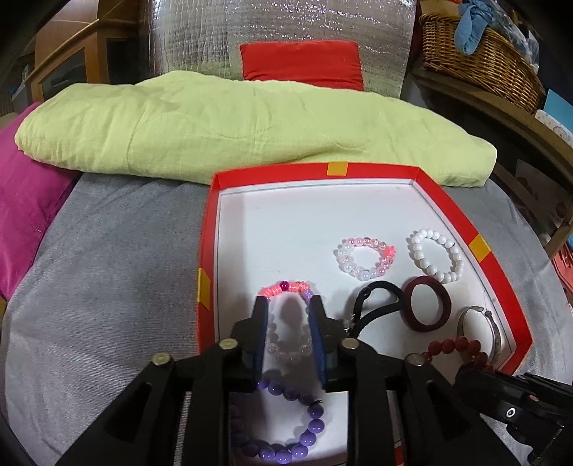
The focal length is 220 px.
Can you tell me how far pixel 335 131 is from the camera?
244 mm

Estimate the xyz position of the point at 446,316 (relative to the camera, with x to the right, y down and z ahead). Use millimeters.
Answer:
(125, 55, 132)

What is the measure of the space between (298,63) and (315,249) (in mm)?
680

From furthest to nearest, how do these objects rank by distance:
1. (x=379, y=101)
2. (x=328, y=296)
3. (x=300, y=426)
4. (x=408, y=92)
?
(x=408, y=92)
(x=379, y=101)
(x=328, y=296)
(x=300, y=426)

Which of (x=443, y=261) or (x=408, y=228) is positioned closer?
(x=443, y=261)

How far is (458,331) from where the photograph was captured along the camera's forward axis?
0.416ft

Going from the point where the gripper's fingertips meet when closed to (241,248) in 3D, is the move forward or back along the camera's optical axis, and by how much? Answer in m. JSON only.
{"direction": "forward", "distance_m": 0.049}

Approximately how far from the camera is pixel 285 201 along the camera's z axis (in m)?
0.221

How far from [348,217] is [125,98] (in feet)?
1.019

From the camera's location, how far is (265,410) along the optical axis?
0.099 meters

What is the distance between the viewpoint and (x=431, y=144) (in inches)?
10.61

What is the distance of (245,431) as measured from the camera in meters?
0.090

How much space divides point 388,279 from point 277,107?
0.231 m

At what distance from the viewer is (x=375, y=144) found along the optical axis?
267 mm

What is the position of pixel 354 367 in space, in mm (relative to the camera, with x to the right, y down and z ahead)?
(24, 43, 66)

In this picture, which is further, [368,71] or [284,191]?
[368,71]

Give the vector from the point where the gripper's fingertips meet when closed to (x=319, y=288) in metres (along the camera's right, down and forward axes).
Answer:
(0.024, -0.004, 0.026)

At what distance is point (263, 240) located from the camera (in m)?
0.186

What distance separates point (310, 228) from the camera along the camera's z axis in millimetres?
196

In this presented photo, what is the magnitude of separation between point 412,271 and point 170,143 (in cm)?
26.9

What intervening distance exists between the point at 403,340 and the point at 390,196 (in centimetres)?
17.1

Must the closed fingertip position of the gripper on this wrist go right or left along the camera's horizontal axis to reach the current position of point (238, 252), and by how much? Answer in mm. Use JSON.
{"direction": "left", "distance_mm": 39}

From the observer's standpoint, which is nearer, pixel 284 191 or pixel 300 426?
pixel 300 426

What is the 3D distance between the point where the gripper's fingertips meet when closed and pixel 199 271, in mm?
58

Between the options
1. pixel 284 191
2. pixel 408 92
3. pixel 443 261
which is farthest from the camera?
pixel 408 92

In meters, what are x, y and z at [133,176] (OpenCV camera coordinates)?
(-0.215, -0.097, 0.244)

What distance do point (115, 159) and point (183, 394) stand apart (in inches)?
10.14
